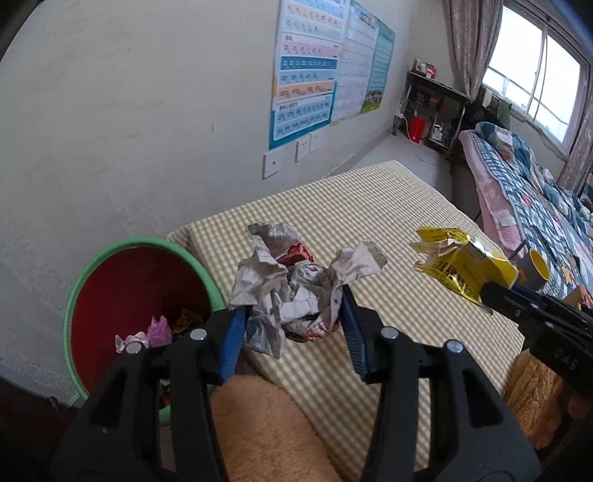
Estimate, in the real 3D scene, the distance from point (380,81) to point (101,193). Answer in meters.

1.513 meters

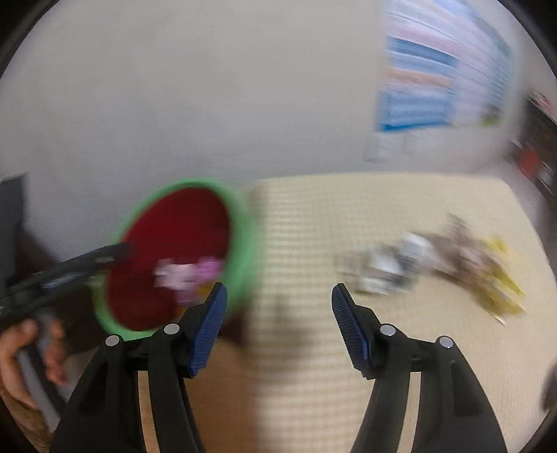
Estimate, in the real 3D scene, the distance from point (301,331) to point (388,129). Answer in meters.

0.583 meters

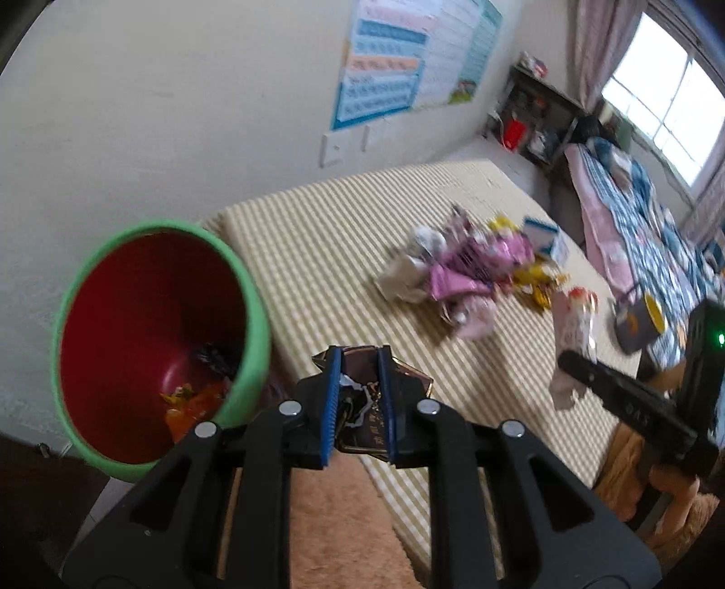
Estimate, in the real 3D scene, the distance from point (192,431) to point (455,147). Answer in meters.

1.897 meters

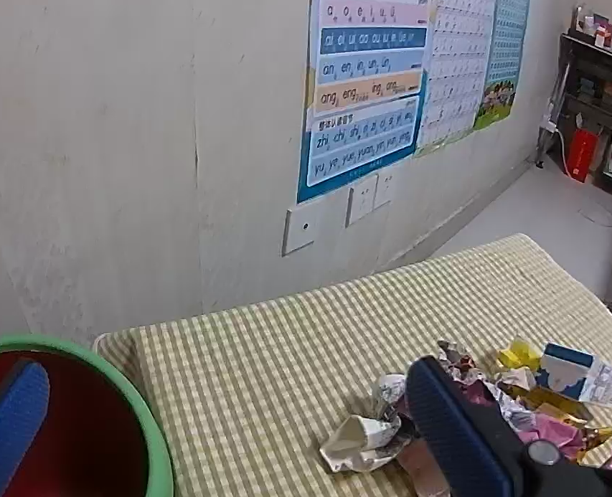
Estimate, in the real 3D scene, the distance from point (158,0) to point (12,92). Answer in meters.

0.182 meters

